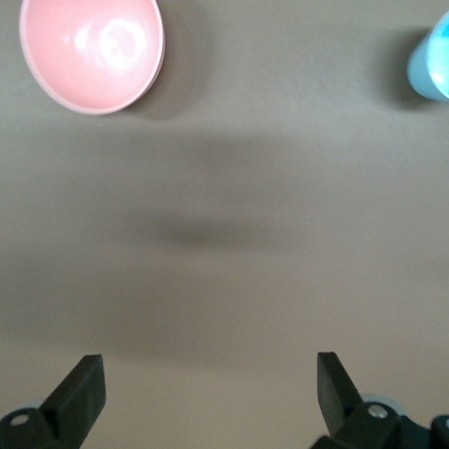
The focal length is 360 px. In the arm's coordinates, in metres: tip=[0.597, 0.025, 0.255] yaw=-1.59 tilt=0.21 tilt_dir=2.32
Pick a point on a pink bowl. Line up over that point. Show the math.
Pink bowl: at (94, 51)
Where the gripper would land: (258, 220)
Offset right in the picture ≈ -0.169 m
Offset up in the picture ≈ 0.181 m
Picture right, in the arm's axes = (cos(yaw), sin(yaw)) = (cos(-1.59), sin(-1.59)) = (-0.019, -1.000)
Picture up, in the arm's axes = (-sin(yaw), cos(yaw)) = (1.000, -0.019)
Move = offset right * picture right + offset up * picture up = -0.169 * (-0.019, -1.000) + 0.181 * (1.000, -0.019) = (0.184, 0.166) m
Target = tip + move = (0.597, 0.025) + (0.184, 0.166) = (0.781, 0.191) m
Distance to move = sqrt(0.184^2 + 0.166^2) = 0.248 m
Lined up before the move (within 0.02 m)? 0.248 >= 0.02, so no
